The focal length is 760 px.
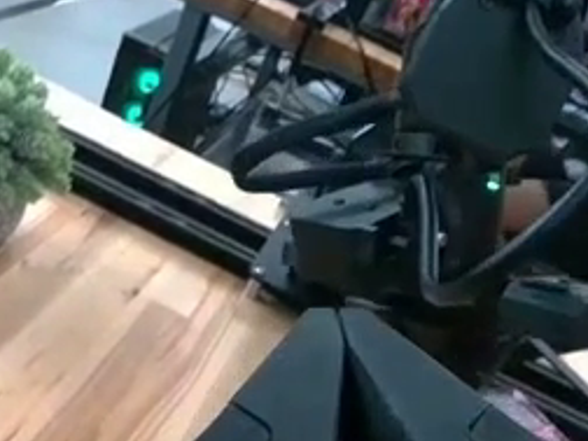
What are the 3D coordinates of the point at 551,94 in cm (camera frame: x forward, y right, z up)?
(30.0, 10.2, 5.0)

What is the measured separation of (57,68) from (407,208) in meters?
3.066

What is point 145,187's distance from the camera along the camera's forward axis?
29.17 inches

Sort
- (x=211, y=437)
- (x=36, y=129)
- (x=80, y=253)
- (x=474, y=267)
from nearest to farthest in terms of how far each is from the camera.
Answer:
1. (x=211, y=437)
2. (x=474, y=267)
3. (x=36, y=129)
4. (x=80, y=253)

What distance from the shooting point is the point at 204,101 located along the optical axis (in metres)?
2.306

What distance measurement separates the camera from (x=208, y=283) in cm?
67.3

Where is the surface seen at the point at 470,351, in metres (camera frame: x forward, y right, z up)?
(0.370, 0.085, -0.064)

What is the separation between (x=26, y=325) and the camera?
0.540 meters

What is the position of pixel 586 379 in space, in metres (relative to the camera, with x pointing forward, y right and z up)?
(0.777, 0.298, -0.162)

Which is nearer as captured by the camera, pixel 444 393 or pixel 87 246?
pixel 444 393

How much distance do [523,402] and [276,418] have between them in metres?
0.661

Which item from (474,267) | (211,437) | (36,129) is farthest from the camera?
(36,129)

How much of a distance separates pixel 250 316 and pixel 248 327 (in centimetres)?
1.9

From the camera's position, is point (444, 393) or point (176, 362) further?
point (176, 362)

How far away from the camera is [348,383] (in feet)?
0.279

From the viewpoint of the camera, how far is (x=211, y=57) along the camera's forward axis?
7.128 ft

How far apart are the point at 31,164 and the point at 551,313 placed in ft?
1.261

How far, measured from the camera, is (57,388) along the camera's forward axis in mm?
503

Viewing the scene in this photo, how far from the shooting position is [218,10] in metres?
1.737

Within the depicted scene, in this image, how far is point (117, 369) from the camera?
539mm

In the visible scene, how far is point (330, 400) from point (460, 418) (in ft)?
0.042

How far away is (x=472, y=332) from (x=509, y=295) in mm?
42
